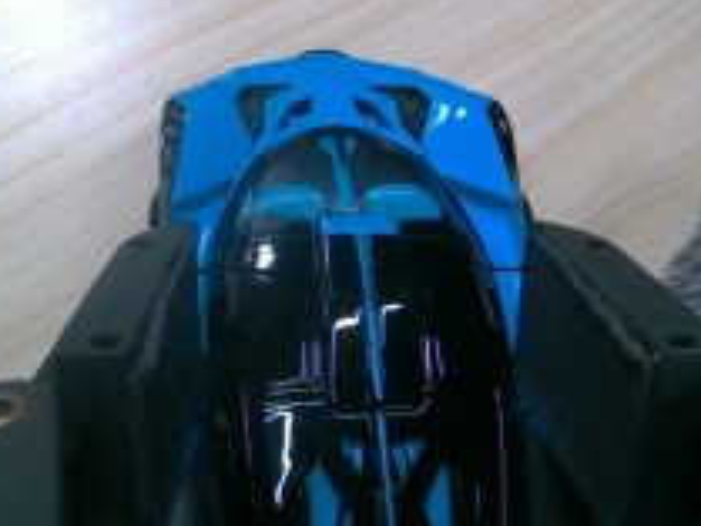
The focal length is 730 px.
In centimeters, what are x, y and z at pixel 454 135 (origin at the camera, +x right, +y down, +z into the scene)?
(1.8, -2.2, 12.9)

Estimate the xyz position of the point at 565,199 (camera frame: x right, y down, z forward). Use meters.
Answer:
(0.048, -0.014, 0.167)

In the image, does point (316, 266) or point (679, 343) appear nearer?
point (679, 343)

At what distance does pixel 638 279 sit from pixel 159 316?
52 mm

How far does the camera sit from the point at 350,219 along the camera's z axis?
3.85 inches

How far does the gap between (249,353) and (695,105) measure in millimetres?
151

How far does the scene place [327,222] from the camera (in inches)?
3.82

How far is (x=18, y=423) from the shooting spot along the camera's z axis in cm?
6.2

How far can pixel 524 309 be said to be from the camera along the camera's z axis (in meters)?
0.094

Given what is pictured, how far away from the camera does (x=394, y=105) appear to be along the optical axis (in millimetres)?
135

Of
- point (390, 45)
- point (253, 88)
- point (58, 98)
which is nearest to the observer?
point (253, 88)

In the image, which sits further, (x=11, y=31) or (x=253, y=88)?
(x=11, y=31)

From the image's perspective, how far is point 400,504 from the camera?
79 mm

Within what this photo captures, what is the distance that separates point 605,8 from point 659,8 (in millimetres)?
16

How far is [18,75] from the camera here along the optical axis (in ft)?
0.545

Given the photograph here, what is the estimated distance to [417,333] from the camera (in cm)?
8.9

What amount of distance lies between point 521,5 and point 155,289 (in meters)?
0.161

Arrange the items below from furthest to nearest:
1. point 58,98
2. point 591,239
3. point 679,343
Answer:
point 58,98 → point 591,239 → point 679,343

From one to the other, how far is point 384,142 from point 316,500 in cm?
6.5

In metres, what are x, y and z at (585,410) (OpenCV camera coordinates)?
(0.025, 0.016, 0.080)

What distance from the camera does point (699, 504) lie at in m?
0.072

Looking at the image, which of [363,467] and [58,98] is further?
[58,98]
